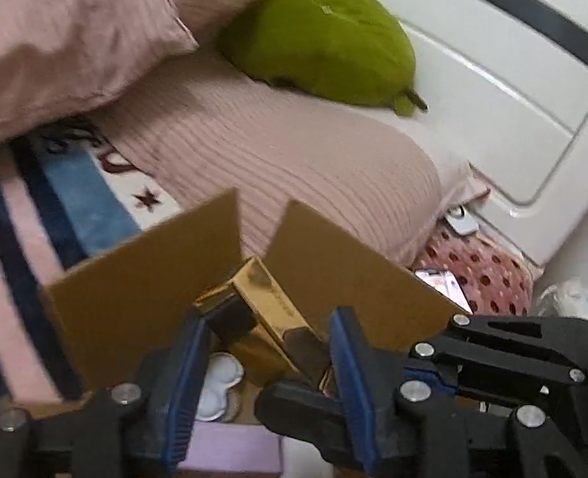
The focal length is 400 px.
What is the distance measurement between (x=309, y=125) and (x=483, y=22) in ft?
1.22

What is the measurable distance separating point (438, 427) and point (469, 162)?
0.65 meters

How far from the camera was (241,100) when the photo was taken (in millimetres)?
546

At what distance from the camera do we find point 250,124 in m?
0.51

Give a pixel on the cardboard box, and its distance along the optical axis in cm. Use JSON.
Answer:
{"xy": [156, 289], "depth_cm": 20.0}

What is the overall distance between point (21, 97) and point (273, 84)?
0.40m

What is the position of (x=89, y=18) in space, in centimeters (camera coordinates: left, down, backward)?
(24.3, -26.2, -37.3)

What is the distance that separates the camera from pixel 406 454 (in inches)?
2.59

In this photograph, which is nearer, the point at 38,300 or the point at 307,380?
the point at 307,380

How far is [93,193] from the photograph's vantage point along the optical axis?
42.9 centimetres

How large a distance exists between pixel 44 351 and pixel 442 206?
1.718 ft

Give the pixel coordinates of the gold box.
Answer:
(265,308)

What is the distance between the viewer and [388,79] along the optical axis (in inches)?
22.32

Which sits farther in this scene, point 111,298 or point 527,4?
point 527,4

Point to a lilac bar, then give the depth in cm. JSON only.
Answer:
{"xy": [230, 450], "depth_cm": 24.8}

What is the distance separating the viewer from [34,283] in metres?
0.32

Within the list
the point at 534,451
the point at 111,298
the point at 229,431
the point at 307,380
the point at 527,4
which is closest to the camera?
the point at 534,451

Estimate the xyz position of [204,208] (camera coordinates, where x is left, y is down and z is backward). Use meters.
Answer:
(0.050, -0.017, -0.215)

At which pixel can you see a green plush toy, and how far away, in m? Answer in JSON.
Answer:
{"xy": [323, 37], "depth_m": 0.538}

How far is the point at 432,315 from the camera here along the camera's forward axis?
22.0 centimetres

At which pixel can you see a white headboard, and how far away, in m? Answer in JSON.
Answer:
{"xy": [498, 37], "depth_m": 0.539}

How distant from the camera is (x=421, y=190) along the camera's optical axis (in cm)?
49.2
